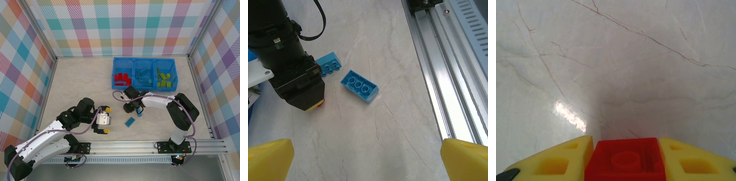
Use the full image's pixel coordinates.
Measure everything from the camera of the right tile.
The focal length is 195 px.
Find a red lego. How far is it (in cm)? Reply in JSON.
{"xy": [625, 168], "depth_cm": 7.5}
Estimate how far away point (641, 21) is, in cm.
9.8
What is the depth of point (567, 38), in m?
0.104
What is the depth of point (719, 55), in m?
0.095
